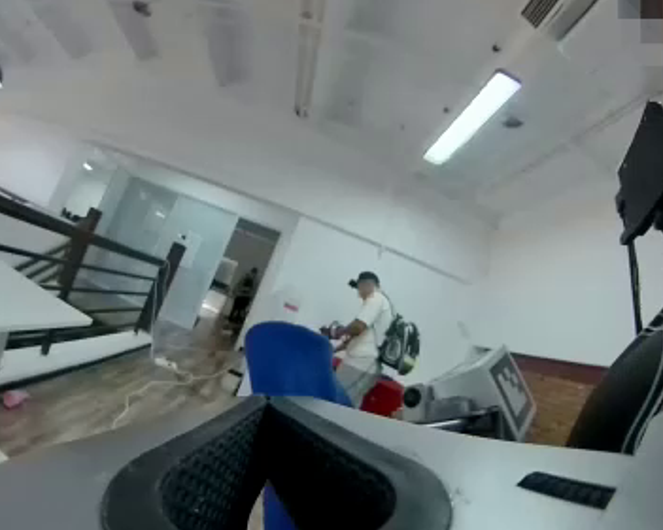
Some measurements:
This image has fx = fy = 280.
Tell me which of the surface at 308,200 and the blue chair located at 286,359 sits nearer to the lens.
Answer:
the blue chair located at 286,359
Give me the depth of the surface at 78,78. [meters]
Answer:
3.05 metres
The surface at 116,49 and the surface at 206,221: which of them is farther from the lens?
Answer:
the surface at 206,221
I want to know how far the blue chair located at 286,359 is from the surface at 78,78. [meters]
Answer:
5.92 metres
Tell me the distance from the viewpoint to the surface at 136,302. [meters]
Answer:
3.33 metres
